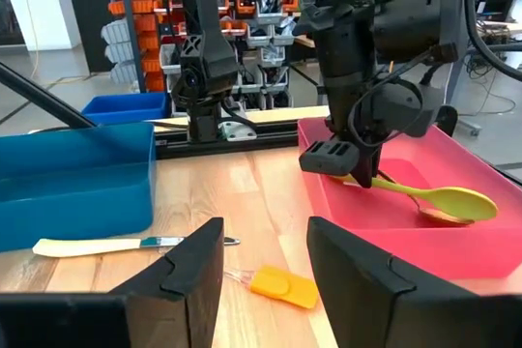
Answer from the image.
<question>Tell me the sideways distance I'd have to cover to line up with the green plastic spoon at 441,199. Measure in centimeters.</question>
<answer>right by 21.5</answer>
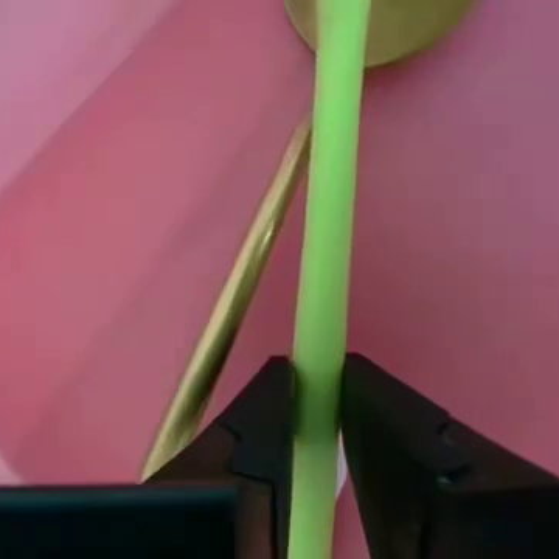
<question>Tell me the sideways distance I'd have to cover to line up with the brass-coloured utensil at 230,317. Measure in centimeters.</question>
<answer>left by 1.8</answer>
